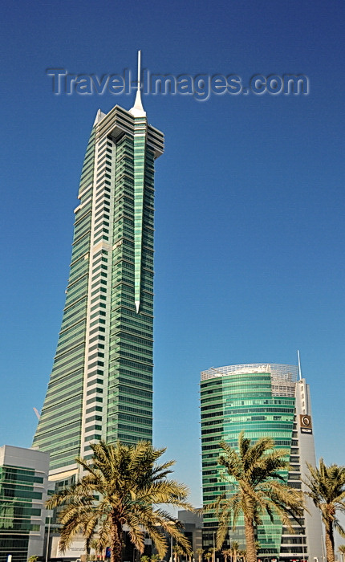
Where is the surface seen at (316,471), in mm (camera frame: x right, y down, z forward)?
(13956, 18465, 54656)

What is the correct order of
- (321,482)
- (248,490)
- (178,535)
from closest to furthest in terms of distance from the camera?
(178,535)
(248,490)
(321,482)

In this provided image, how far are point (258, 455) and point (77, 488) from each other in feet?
47.8

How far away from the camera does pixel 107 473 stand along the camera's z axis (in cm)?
4031

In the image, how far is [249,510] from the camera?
43.6 metres

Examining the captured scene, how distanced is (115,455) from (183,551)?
8.14 m

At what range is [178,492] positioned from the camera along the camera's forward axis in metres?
38.8

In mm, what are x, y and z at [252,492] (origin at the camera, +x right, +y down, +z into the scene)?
(6241, 16527, 44094)

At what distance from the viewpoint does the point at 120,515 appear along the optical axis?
38.8 metres

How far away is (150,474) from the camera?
1592 inches

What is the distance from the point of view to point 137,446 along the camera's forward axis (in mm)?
39562

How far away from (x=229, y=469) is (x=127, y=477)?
1002 centimetres

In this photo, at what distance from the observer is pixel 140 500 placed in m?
39.9

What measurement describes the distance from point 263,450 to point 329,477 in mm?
12034

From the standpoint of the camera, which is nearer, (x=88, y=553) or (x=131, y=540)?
(x=131, y=540)

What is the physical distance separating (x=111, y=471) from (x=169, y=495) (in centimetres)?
436

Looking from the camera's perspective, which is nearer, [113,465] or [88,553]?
[113,465]

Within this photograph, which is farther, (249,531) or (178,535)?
(249,531)

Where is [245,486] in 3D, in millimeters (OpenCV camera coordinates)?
(5692, 16134, 44219)

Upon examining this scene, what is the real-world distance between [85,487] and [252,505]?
13154 mm

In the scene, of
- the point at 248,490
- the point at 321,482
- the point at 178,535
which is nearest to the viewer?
the point at 178,535

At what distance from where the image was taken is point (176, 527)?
38.5 m

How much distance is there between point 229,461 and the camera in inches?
1816
